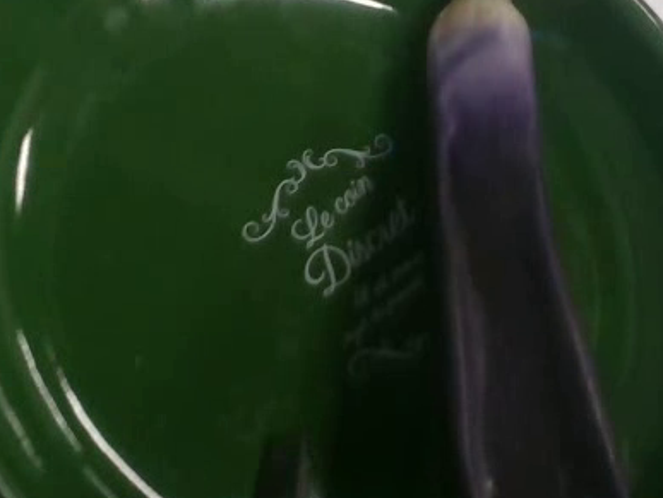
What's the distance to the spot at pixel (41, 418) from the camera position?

232 millimetres

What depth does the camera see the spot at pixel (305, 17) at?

294 millimetres

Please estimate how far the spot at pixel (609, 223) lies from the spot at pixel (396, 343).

83 millimetres

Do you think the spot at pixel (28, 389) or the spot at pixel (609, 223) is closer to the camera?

the spot at pixel (28, 389)

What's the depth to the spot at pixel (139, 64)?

273 millimetres

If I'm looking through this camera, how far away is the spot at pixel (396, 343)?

272 millimetres

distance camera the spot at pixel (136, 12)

272 millimetres

